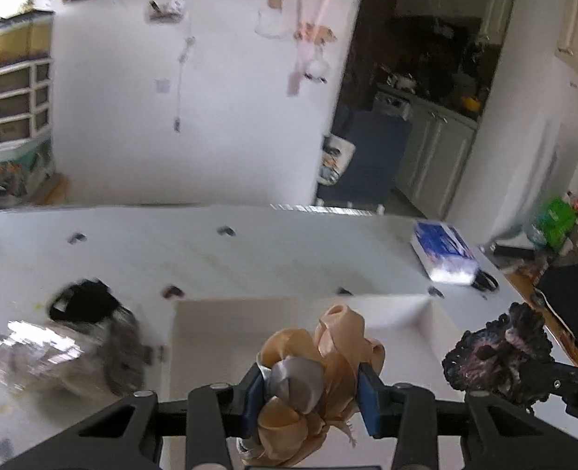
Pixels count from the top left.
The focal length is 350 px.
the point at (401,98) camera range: 2.8 meters
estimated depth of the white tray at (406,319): 0.4 meters
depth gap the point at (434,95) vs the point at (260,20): 1.6 meters
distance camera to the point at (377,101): 3.2 meters
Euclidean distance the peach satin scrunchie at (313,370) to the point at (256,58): 1.3 meters
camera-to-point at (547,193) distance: 1.6 meters
